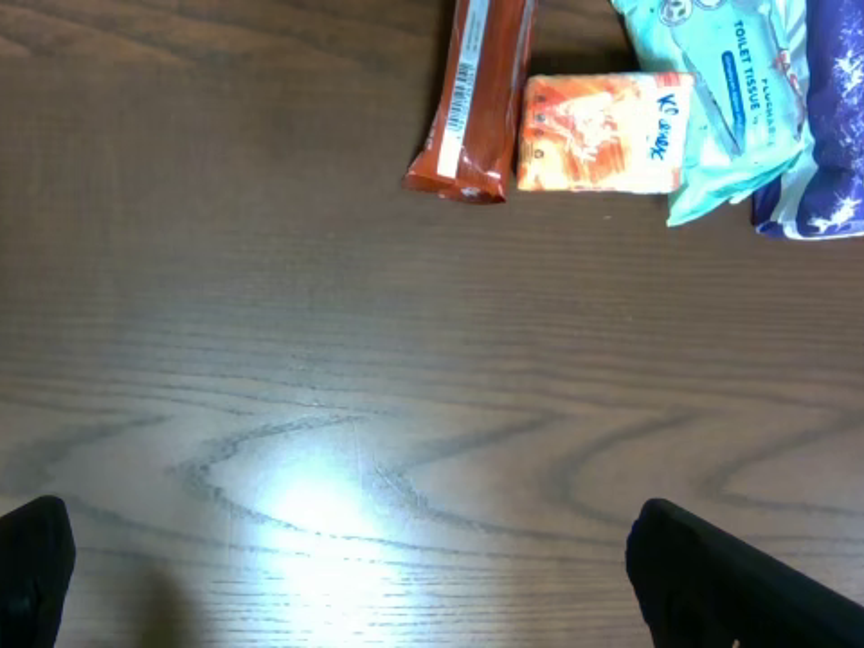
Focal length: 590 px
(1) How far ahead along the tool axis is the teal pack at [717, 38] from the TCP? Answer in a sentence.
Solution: The forward offset of the teal pack at [717, 38] from the gripper's fingertips along the tool axis is 22.4 centimeters.
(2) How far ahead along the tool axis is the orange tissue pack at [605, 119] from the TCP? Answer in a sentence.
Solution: The forward offset of the orange tissue pack at [605, 119] from the gripper's fingertips along the tool axis is 22.1 centimeters.
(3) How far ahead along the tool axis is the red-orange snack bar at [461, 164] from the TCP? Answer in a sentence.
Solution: The forward offset of the red-orange snack bar at [461, 164] from the gripper's fingertips along the tool axis is 21.8 centimeters.
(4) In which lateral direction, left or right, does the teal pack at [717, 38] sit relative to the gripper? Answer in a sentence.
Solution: To bring the tool in line with the teal pack at [717, 38], nudge it right.
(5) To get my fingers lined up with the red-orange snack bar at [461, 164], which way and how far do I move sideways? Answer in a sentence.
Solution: Centering the tool tip on the red-orange snack bar at [461, 164] calls for a sideways translation of 5.5 centimeters right.
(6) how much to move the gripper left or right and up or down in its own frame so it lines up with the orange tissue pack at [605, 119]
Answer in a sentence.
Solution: Aligning the claw with the orange tissue pack at [605, 119] in the gripper's frame takes 12.2 centimeters right and 3.8 centimeters up.
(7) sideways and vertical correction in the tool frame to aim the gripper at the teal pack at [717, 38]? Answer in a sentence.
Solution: The in-plane displacement from the gripper axis to the teal pack at [717, 38] amounts to 16.8 centimeters right and 7.4 centimeters up.
